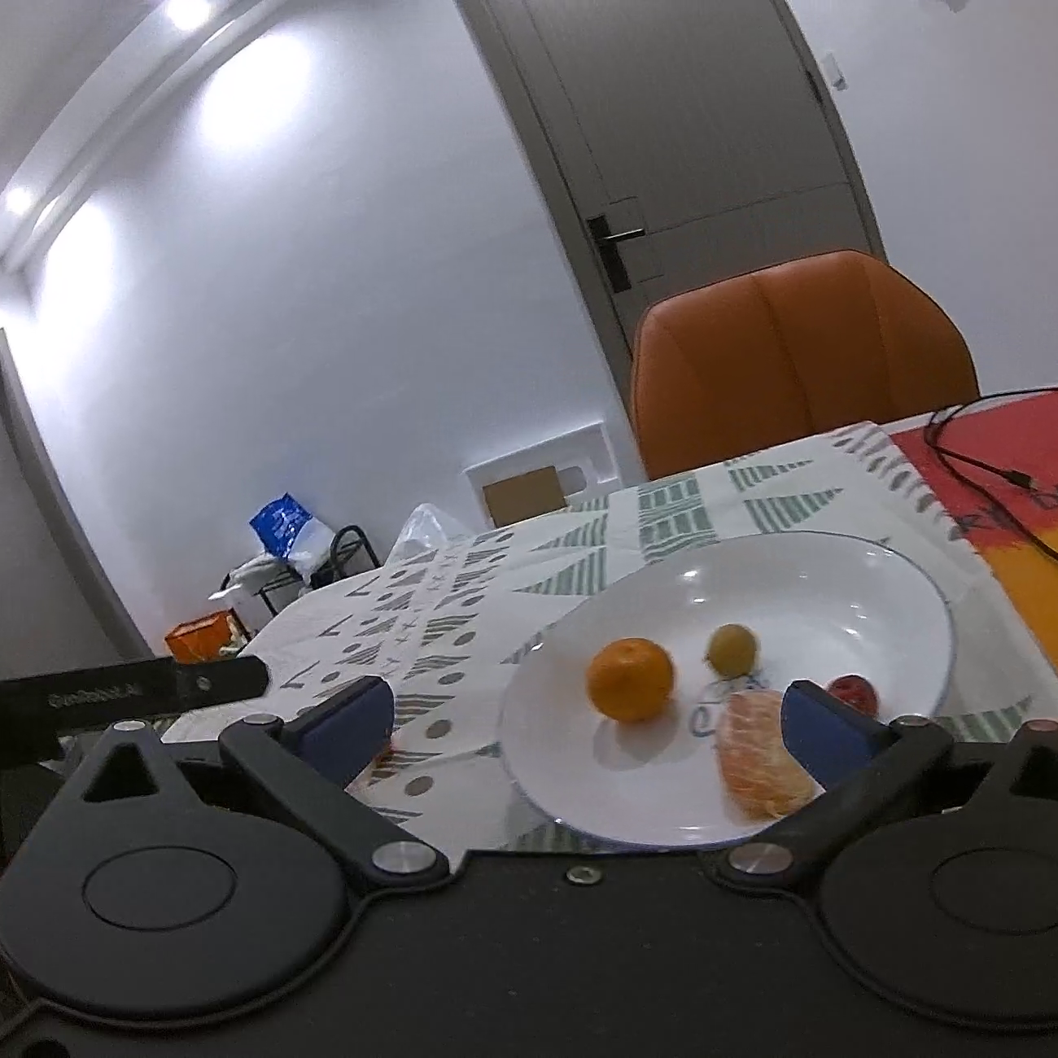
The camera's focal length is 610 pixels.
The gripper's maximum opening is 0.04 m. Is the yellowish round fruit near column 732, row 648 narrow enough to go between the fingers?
Yep.
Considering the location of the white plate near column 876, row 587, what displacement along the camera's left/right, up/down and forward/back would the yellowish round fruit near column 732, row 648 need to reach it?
Right by 0.068 m, up by 0.029 m, back by 0.017 m.
